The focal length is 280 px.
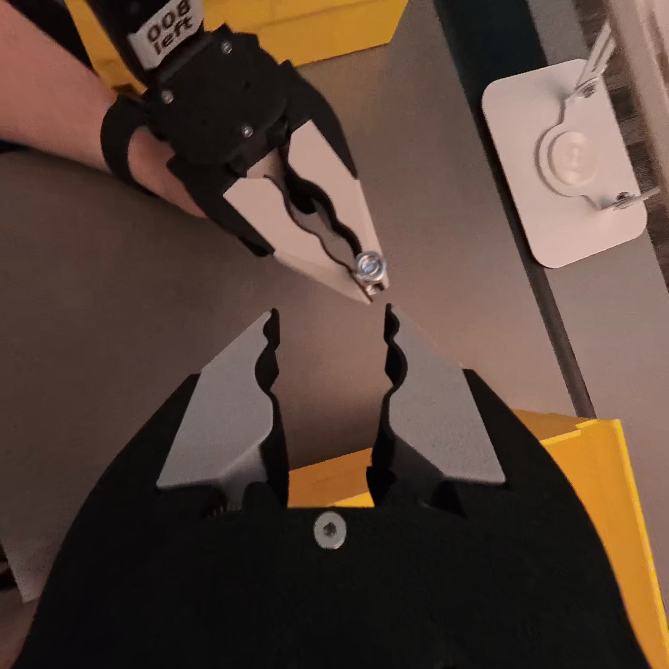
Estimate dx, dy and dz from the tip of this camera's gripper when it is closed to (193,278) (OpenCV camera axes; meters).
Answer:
(-0.137, -0.042, 0.123)

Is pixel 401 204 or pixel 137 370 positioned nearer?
pixel 137 370

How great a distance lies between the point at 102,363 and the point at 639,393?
597 millimetres

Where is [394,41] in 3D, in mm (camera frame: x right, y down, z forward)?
(66, -324, 310)

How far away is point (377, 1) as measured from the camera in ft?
0.840

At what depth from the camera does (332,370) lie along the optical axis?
29.3 cm

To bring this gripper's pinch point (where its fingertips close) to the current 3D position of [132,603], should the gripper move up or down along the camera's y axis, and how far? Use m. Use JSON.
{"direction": "down", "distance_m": 0.053}

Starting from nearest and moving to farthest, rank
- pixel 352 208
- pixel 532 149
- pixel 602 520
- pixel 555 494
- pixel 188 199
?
pixel 555 494, pixel 352 208, pixel 188 199, pixel 602 520, pixel 532 149

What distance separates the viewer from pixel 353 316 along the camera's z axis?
0.297m

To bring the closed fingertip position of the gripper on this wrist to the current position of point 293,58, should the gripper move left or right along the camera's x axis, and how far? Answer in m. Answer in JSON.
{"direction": "left", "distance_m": 0.039}

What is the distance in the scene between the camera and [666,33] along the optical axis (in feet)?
0.593

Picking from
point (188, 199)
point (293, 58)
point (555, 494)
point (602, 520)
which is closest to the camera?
point (555, 494)

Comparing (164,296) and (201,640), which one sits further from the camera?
(164,296)

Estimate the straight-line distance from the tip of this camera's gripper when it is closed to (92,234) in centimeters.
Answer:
26.5

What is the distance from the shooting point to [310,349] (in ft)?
0.952

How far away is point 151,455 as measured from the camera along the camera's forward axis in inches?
2.64

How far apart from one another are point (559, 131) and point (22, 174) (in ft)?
1.839

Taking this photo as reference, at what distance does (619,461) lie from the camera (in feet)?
0.724

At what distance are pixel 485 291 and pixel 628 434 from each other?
9.86 inches

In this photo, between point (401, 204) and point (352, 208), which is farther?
point (401, 204)

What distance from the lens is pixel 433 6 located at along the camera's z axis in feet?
1.042

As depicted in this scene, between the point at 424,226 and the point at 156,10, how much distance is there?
10.31 inches

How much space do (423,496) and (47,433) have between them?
1.122ft

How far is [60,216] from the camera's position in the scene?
0.261m

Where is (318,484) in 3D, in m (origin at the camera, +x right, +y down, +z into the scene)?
(-0.013, 0.122, 0.228)

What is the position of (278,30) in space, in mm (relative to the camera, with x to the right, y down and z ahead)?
(-50, -270, 249)

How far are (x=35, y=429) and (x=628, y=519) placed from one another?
50.9 centimetres
